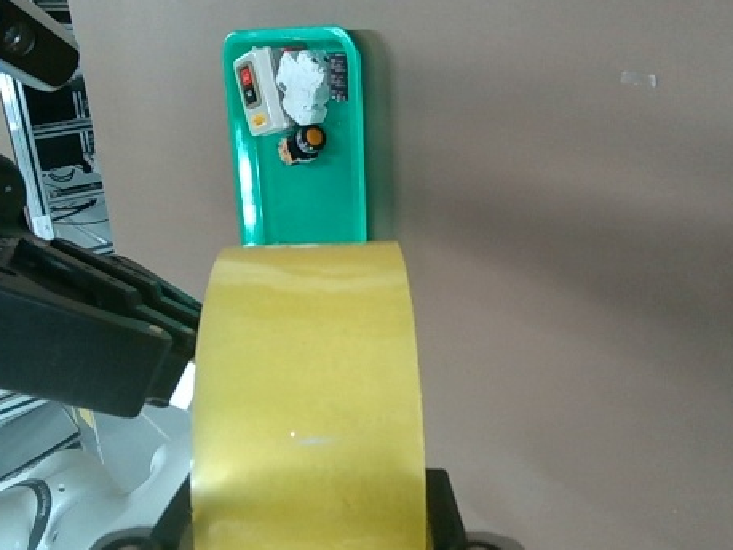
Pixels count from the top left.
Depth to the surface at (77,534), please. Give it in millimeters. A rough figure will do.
758 millimetres
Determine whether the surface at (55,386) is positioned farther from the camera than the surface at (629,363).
No
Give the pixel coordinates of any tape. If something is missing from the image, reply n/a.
(305,434)
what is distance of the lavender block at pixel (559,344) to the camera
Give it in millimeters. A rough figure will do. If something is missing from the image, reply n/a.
n/a
